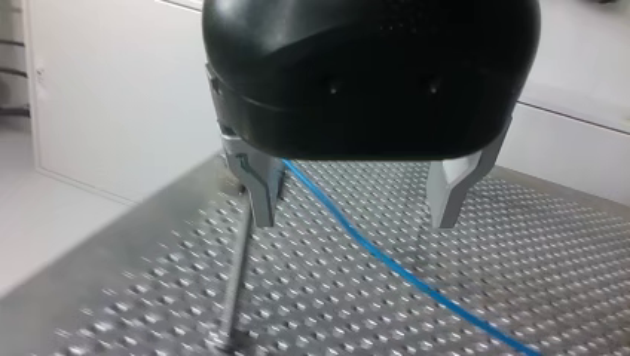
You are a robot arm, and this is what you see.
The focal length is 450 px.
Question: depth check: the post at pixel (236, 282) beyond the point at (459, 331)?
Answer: no

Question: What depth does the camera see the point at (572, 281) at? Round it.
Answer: approximately 44 centimetres

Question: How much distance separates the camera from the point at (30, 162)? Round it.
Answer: approximately 164 centimetres

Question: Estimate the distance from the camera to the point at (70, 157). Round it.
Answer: approximately 152 centimetres

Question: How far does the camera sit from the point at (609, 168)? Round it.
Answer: approximately 111 centimetres

